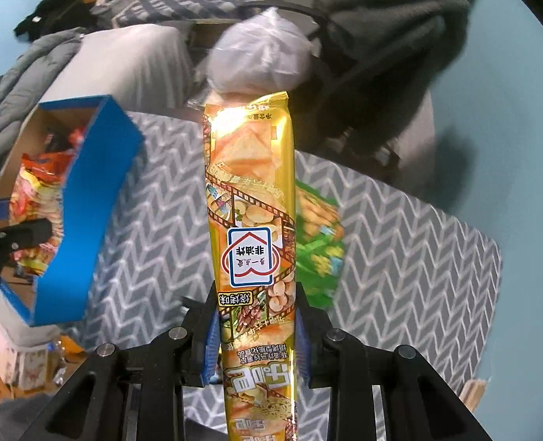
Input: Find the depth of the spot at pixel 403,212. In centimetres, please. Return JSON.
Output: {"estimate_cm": 29.6}
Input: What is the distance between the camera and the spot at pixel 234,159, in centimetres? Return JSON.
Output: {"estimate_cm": 9.6}
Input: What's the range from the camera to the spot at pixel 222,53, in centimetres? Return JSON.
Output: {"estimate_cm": 47.1}
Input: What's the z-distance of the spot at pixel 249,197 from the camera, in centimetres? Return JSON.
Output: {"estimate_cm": 9.6}
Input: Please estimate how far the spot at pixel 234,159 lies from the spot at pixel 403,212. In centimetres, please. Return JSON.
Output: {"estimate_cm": 28.1}
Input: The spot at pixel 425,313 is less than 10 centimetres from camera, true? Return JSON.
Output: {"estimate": false}
